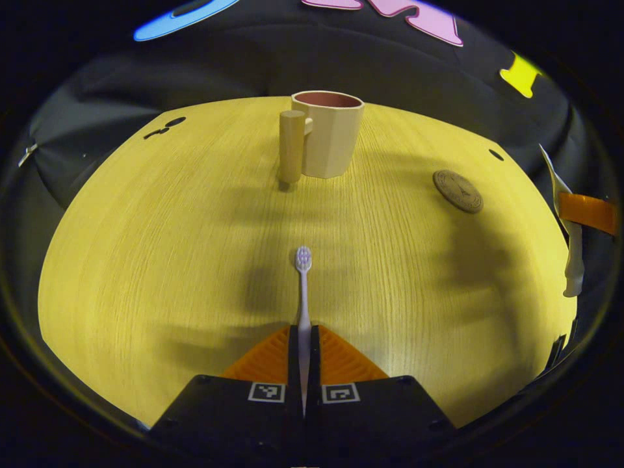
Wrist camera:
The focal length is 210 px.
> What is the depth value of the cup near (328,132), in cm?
I'd say 18.3cm.
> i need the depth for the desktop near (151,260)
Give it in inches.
6.3in or so.
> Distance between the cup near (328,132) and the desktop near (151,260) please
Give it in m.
Looks like 0.226m.
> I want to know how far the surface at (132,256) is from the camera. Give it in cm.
The camera is 15.8cm from the surface at (132,256).
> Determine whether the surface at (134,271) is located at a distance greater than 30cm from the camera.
no
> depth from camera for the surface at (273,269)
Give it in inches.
That's 6.7in.
